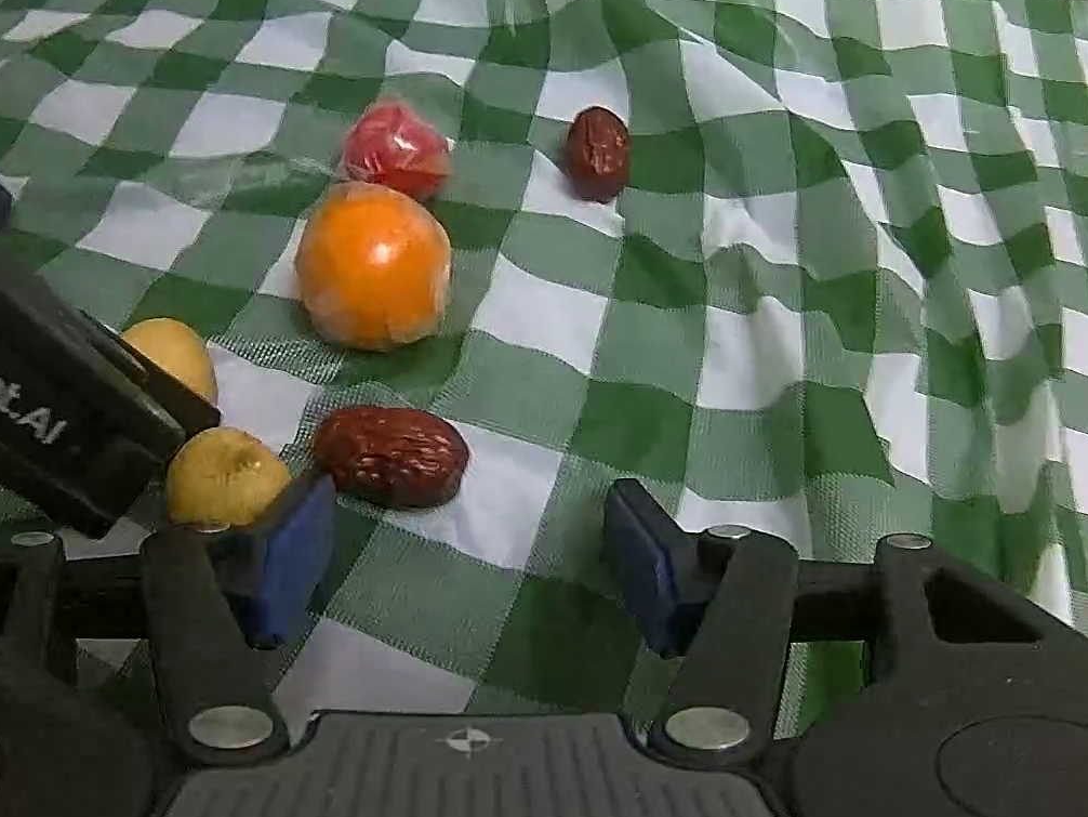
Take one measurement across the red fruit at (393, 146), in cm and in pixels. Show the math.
True span ≈ 3.2 cm
Edges: (347, 133), (450, 164)
Apparent span = √((450 − 347)² + (164 − 133)²) = 108 px
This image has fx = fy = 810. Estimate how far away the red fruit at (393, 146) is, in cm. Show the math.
Depth = focal length × true span ÷ apparent span = 810 × 3.2 ÷ 108 = 24.0 cm
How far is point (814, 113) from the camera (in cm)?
30.0
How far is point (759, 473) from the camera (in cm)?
17.1
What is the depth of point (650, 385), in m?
0.192
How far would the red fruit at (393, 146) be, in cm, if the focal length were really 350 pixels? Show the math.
Depth = focal length × true span ÷ apparent span = 350 × 3.2 ÷ 108 = 10.4 cm
